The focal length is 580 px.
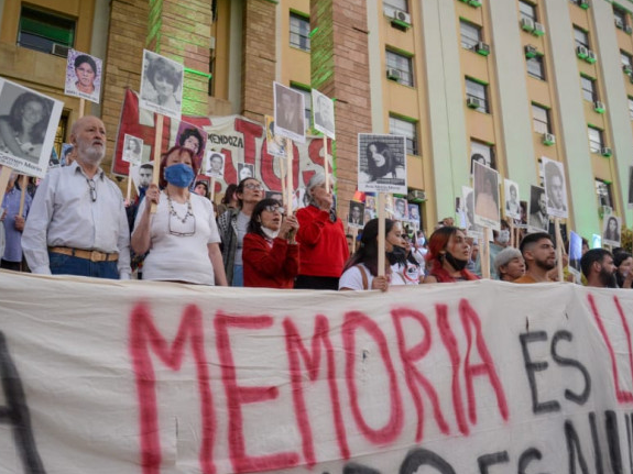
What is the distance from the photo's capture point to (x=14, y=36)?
1267cm

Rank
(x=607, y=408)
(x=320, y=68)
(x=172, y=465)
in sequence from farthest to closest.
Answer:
(x=320, y=68) → (x=607, y=408) → (x=172, y=465)

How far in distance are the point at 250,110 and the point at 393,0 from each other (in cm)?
695

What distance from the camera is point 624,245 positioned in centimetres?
1874

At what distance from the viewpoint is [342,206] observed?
10.4 metres

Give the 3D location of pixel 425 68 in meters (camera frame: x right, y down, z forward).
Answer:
(3.32, -5.11, 17.91)

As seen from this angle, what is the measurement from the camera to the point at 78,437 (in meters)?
2.02

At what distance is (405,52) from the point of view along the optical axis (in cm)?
1778

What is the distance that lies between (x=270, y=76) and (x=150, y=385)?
1351 cm

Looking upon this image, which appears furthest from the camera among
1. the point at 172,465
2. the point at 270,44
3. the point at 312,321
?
the point at 270,44

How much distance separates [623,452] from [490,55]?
18633 millimetres

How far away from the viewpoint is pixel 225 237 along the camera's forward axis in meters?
4.77

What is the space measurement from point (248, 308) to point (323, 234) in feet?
6.38

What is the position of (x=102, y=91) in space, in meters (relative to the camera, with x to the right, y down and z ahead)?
(-4.68, -3.17, 12.88)

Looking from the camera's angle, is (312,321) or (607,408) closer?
(312,321)

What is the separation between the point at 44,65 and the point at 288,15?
6700 mm

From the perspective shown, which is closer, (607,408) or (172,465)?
(172,465)

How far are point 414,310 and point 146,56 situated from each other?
2.88 m

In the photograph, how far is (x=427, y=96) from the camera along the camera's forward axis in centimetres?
1771

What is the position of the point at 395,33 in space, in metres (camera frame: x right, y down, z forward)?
(2.37, -6.09, 17.68)

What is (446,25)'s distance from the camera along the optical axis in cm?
1885

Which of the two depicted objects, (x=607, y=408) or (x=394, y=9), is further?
(x=394, y=9)

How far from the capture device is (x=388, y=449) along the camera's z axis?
8.36ft
